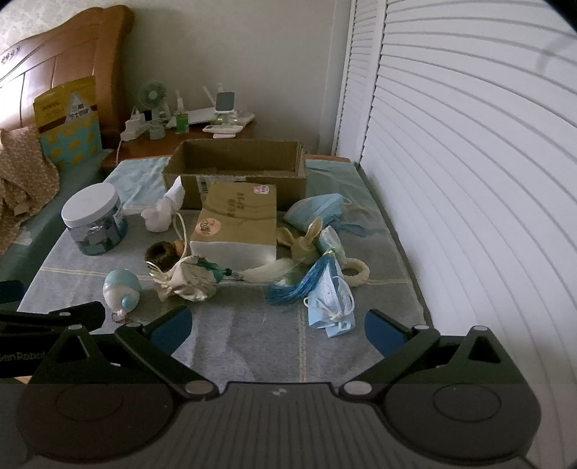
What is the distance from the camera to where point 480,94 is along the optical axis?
18.7 centimetres

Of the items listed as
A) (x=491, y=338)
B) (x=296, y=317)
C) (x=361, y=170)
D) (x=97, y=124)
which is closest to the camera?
(x=491, y=338)

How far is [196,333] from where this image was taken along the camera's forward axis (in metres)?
0.264

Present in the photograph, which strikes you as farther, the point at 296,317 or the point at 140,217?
the point at 140,217

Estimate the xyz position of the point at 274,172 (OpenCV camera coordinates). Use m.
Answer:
(-0.011, -0.146, 0.508)

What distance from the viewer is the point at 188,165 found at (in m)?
0.497

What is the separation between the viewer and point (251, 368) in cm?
24.1

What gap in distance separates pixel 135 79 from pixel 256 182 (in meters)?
0.954

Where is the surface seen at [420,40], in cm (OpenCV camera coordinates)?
(21.4, -31.7, 27.6)

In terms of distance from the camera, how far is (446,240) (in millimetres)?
277

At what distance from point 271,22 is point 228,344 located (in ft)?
3.482

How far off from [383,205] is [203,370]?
413 mm

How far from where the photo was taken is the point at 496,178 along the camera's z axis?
18.7 cm

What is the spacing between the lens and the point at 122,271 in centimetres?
26.8

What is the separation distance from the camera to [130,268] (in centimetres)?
32.6

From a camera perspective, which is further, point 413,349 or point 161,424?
point 413,349

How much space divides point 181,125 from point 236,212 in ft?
2.296

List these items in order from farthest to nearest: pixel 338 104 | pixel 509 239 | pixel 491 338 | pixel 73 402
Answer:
1. pixel 338 104
2. pixel 509 239
3. pixel 491 338
4. pixel 73 402

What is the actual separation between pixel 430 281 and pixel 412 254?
62mm

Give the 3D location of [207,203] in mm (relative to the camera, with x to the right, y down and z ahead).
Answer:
(-92, -57, 332)

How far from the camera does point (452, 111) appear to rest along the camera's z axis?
245mm

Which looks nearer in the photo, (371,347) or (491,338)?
(491,338)

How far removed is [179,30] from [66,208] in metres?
0.898
